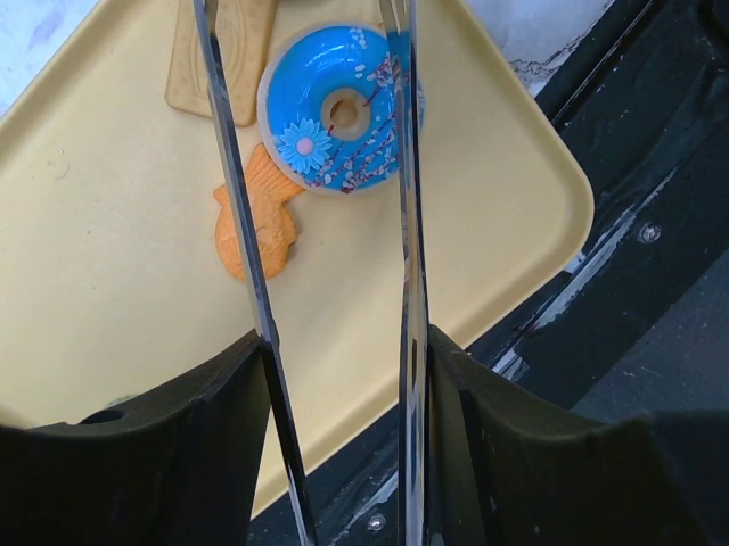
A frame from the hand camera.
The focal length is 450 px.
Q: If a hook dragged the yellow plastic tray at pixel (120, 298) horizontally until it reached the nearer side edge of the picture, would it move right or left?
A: left
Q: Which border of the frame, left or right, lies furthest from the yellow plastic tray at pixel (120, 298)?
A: right
